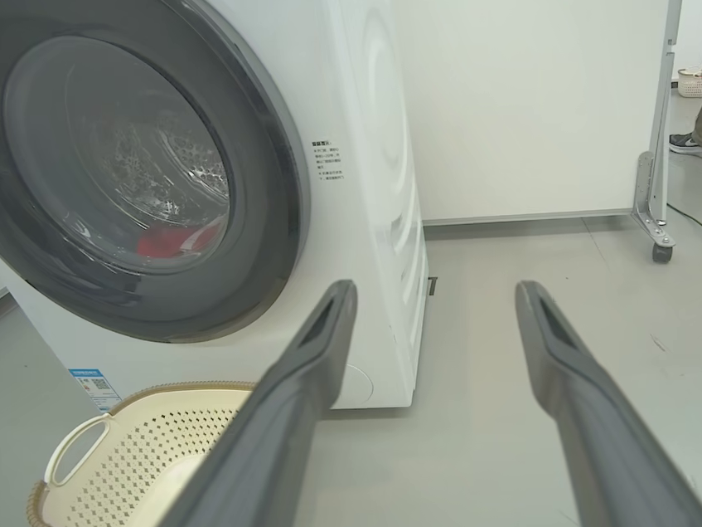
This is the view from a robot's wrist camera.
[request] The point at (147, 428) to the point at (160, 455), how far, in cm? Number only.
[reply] 4.7
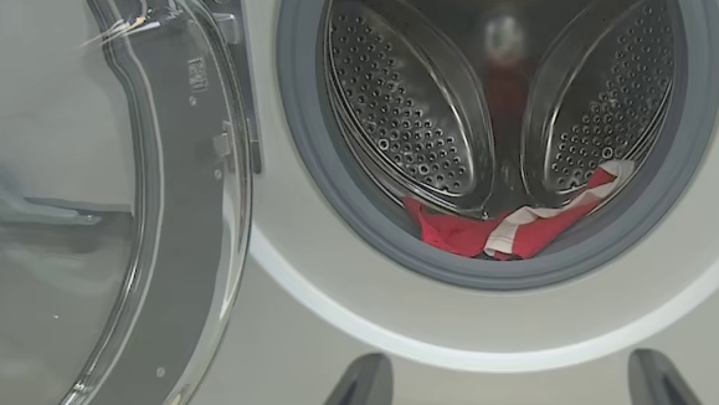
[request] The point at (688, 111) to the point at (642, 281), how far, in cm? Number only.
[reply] 13.5
